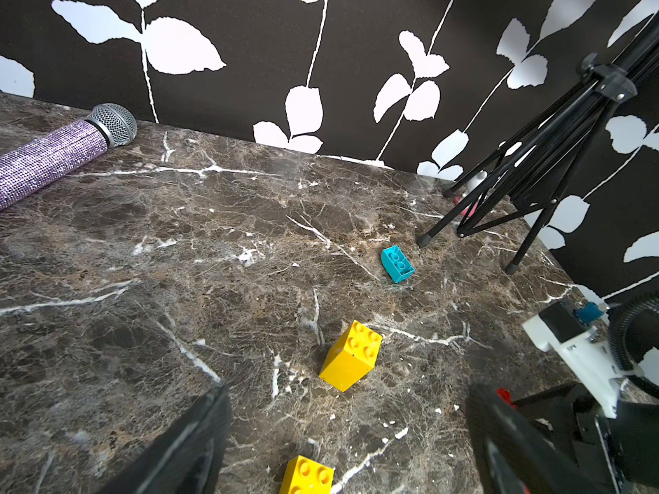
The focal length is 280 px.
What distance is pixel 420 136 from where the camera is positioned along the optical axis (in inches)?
23.98

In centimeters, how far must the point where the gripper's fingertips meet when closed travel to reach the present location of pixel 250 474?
20.6

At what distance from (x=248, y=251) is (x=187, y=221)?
0.277ft

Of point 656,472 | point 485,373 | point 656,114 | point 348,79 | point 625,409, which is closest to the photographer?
point 656,472

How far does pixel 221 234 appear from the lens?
14.58 inches

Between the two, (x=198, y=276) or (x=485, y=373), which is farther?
(x=485, y=373)

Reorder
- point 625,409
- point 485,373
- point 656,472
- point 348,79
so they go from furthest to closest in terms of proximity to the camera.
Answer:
point 348,79
point 485,373
point 625,409
point 656,472

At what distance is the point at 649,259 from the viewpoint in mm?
547

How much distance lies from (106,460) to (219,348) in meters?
0.104

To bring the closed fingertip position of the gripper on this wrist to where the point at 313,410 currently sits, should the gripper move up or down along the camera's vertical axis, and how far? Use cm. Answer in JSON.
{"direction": "down", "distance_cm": 10.5}

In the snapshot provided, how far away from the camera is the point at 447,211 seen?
0.601m

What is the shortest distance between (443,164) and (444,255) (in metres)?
0.285

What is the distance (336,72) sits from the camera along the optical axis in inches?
18.83

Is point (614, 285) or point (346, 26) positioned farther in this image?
point (614, 285)

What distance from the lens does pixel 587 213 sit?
25.41 inches

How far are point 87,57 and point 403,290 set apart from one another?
549 mm

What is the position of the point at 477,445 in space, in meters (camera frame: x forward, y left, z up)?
(0.088, -0.048, -0.060)

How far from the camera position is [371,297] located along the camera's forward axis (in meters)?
0.392

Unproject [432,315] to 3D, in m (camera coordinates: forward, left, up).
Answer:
(0.410, -0.155, -0.095)

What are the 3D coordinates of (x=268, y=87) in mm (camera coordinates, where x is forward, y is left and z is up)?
(478, 105, 258)

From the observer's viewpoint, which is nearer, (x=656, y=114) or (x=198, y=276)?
(x=198, y=276)

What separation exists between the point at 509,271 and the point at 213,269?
533mm

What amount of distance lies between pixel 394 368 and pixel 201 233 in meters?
0.289

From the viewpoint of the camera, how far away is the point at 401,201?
563 mm

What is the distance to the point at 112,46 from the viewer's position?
39.7 centimetres

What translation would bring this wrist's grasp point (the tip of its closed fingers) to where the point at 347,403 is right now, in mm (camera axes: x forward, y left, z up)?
(202, -15, -107)

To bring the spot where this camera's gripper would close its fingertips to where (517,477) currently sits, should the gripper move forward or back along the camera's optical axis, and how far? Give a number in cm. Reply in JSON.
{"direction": "back", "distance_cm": 2.3}
